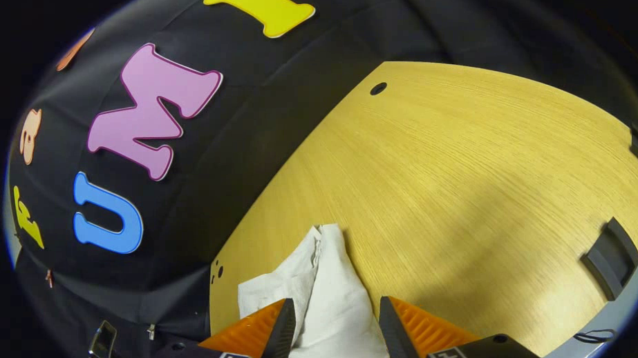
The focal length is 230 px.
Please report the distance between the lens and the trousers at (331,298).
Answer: The camera is 24.6cm from the trousers at (331,298).
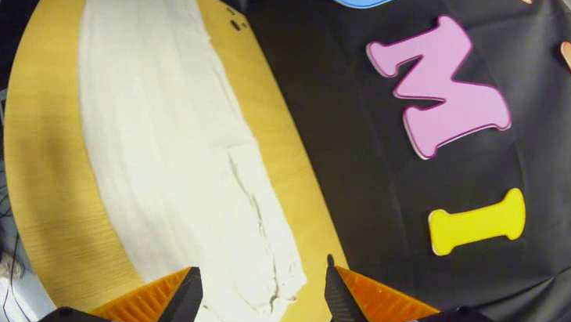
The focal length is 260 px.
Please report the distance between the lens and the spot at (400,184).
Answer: The camera is 65.4cm from the spot at (400,184).
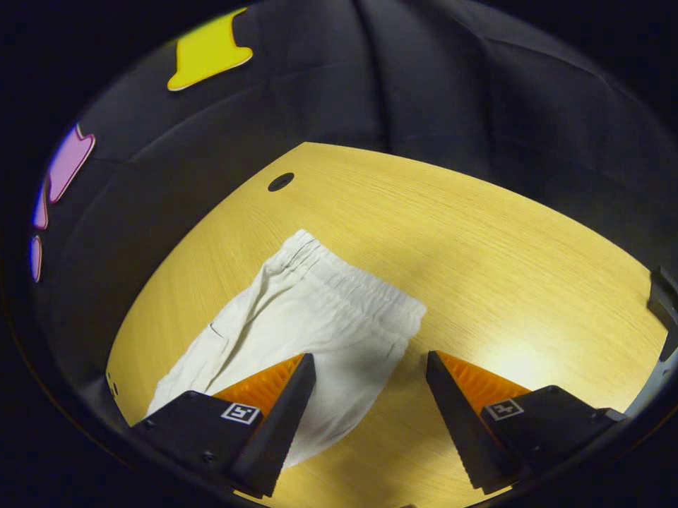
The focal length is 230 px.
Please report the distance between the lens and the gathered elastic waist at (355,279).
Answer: The camera is 19.5cm from the gathered elastic waist at (355,279).
